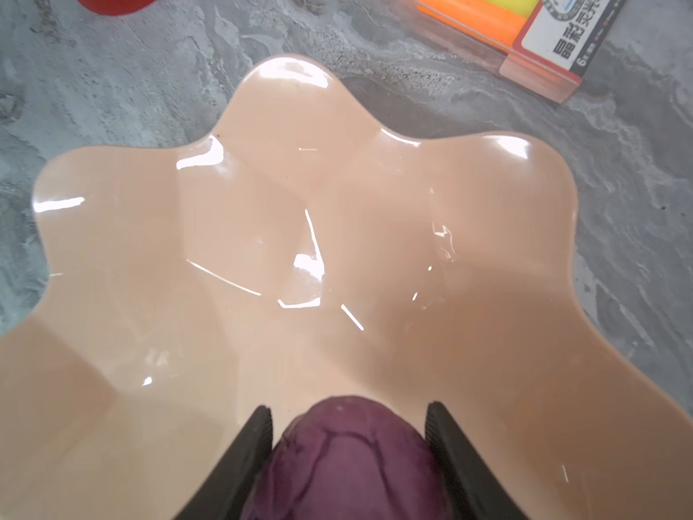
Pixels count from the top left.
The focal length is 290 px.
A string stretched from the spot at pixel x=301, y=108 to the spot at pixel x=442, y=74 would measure 4.2 in.
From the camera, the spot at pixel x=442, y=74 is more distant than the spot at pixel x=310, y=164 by 1.7 in.
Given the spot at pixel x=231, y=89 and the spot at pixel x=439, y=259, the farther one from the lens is the spot at pixel x=231, y=89.
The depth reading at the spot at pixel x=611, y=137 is 6.3 in.
